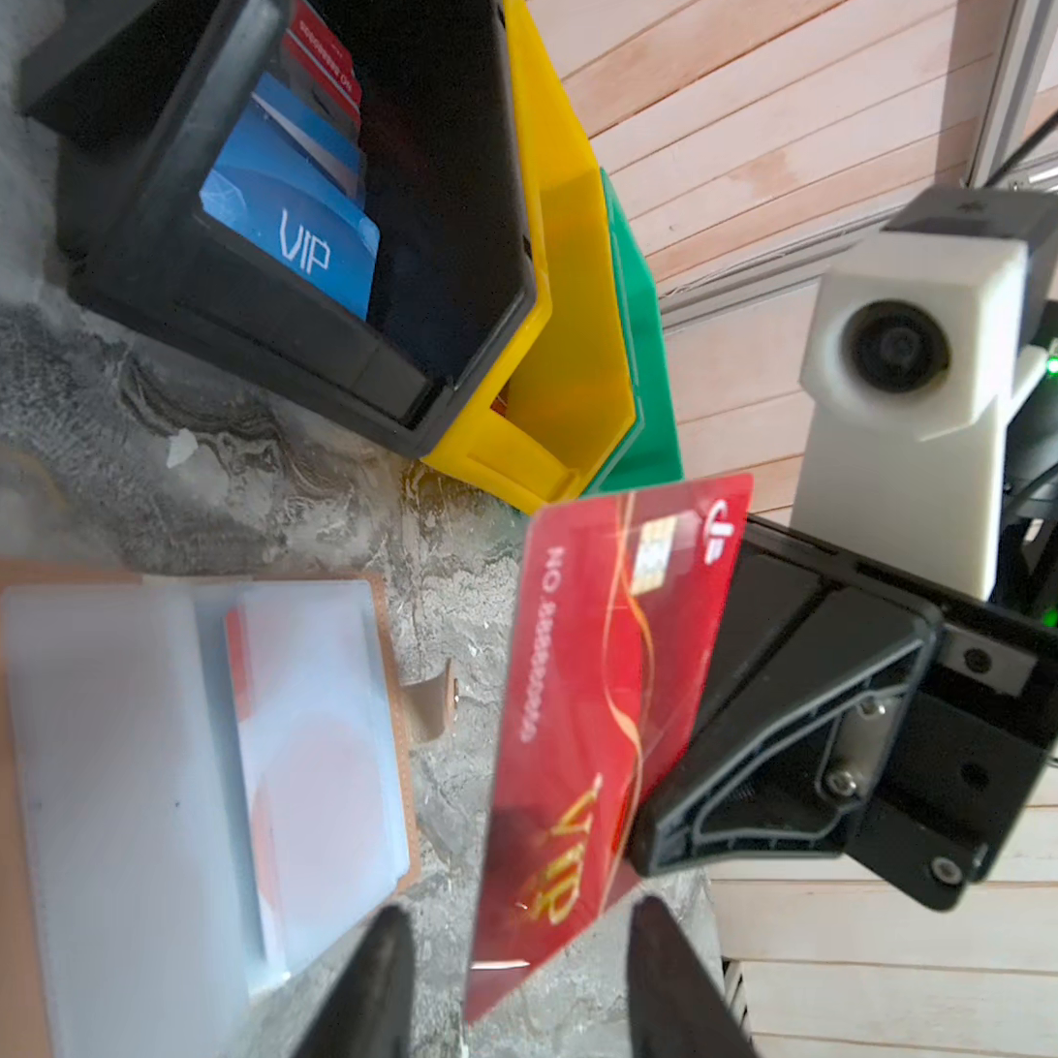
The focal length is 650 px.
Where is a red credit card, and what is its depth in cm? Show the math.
Location: (604, 691)
Edge pixels: (526, 978), (646, 489)
Size in pixels = √((646 - 526)² + (978 - 489)²) = 504 px
Physical size ≈ 8.1 cm
Depth = focal length · physical size / size in pixels = 650 · 8.1 / 504 = 10.4 cm
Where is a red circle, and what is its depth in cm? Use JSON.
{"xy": [313, 791], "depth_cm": 18.5}
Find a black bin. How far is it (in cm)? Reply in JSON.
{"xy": [253, 298], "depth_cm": 15.8}
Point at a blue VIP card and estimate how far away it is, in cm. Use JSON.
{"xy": [301, 238], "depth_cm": 20.6}
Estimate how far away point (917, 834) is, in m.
0.162
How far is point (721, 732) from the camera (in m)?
0.134
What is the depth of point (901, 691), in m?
0.150
